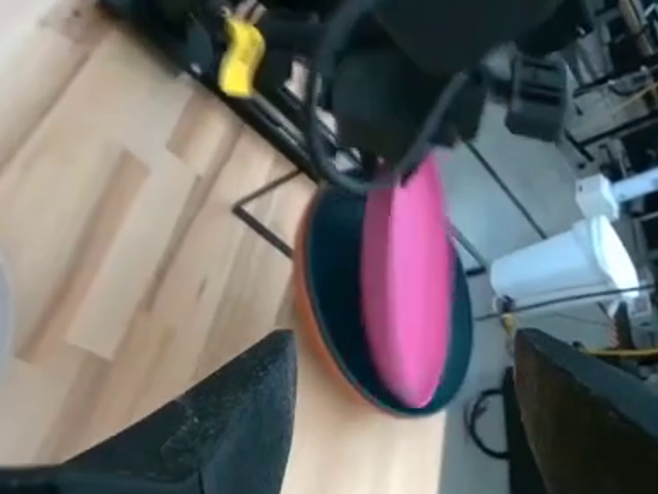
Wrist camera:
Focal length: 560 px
> Can you tell how far the spot at (158, 14) is from the camera? Answer in millimeters.
542 mm
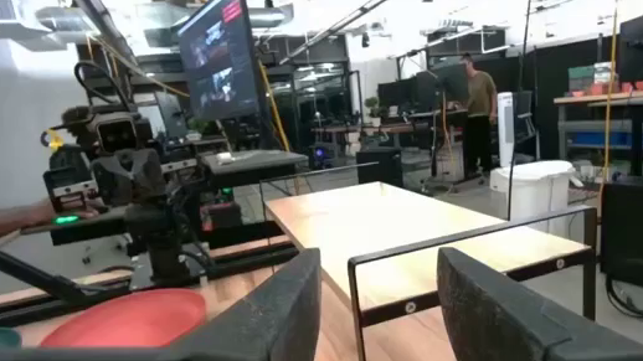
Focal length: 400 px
> Can you tell how far the spot at (282, 97) is from the camera? Answer in millimeters.
5233 mm
